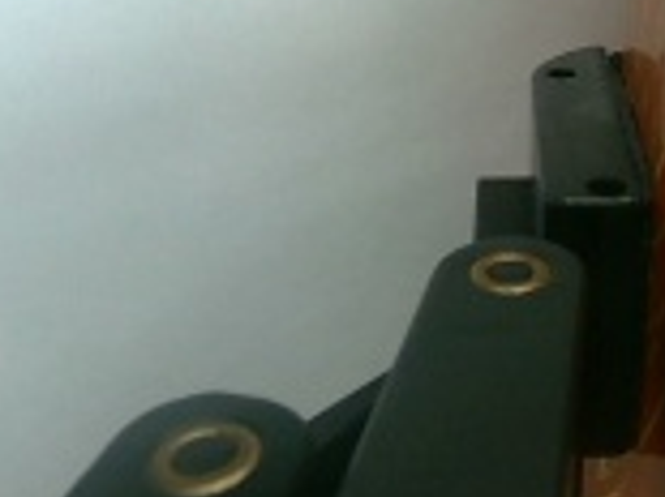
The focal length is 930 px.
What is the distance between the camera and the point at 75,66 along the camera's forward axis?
0.379ft

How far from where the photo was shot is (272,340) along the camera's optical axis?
0.350 feet

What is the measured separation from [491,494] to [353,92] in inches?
2.89

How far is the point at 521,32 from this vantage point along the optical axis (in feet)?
0.42

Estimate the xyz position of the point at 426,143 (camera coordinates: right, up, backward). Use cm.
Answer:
(1.2, 1.3, -11.9)

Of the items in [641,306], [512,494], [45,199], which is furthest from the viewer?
[45,199]

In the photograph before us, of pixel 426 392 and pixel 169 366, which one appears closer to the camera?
pixel 426 392

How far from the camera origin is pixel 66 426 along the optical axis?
10.1cm

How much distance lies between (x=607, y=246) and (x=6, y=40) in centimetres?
7.3

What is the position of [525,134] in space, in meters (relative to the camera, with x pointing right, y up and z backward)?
(0.026, 0.015, -0.121)

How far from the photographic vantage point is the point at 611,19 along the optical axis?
0.13 m

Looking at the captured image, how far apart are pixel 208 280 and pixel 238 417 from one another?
1.69 inches

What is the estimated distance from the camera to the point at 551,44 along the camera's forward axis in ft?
0.42

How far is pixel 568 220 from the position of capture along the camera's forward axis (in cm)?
8.5

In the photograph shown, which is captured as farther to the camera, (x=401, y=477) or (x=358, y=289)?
(x=358, y=289)

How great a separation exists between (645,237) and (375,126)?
44 millimetres

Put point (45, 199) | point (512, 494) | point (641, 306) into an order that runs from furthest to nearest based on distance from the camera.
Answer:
1. point (45, 199)
2. point (641, 306)
3. point (512, 494)

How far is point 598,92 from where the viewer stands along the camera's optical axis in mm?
103

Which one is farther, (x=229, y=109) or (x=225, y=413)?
(x=229, y=109)

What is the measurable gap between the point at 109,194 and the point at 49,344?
0.02 m

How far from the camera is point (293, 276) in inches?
4.32

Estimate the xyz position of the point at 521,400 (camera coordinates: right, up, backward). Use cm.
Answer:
(1.3, -1.0, -6.3)
